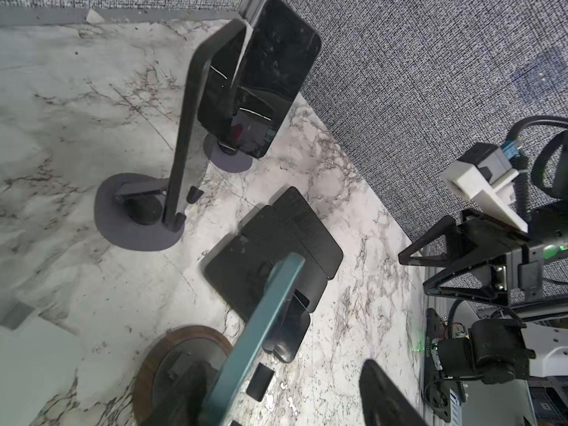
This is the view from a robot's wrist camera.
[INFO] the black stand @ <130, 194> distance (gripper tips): 21.8 cm
